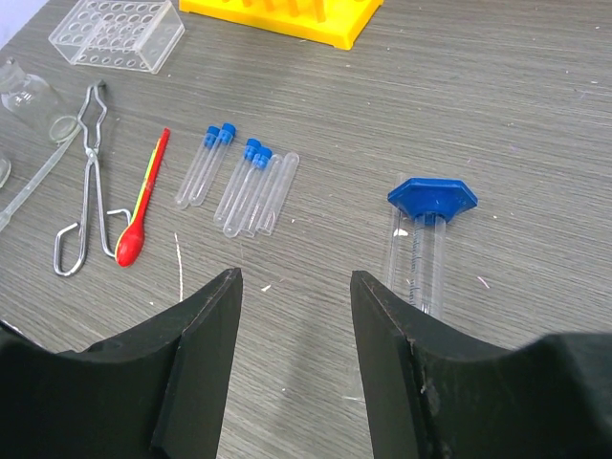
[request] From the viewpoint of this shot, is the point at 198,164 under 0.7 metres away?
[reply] Yes.
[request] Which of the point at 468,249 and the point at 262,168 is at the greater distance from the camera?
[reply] Probably the point at 262,168.
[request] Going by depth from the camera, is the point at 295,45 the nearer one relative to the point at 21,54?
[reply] Yes.
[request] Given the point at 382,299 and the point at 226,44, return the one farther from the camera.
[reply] the point at 226,44
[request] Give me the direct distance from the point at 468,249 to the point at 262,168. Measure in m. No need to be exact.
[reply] Just about 0.17 metres.
